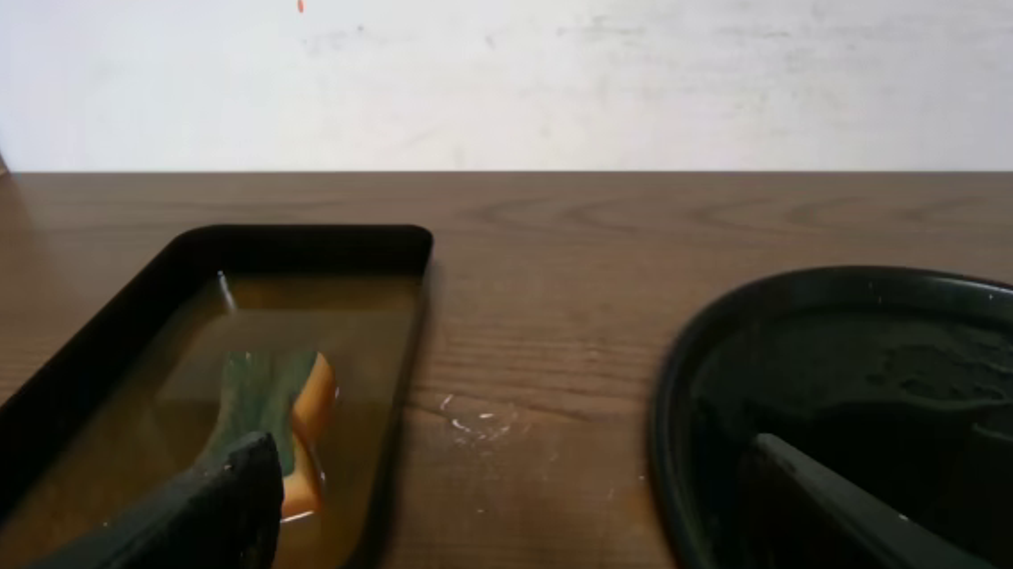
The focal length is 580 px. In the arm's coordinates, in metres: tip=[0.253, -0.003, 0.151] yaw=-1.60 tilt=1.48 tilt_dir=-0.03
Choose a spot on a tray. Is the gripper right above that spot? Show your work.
Tray: at (20, 439)
Where the gripper would land: below the picture
Error right in the picture ≈ -0.235 m
Error up in the picture ≈ 0.126 m
Picture right, in the arm's axes = (cos(yaw), sin(yaw)) = (cos(-1.60), sin(-1.60)) = (-0.029, -1.000)
Picture up, in the arm's axes = (-sin(yaw), cos(yaw)) = (1.000, -0.029)
Move = error right × picture right + error up × picture up = -0.235 × (-0.029, -1.000) + 0.126 × (1.000, -0.029) = (0.133, 0.231) m
Goal = tip + move = (0.253, -0.003) + (0.133, 0.231) = (0.386, 0.228) m
Length of the move = √(0.133² + 0.231²) = 0.267 m
Lined up (within 0.02 m)? 0.267 ≥ 0.02, so no
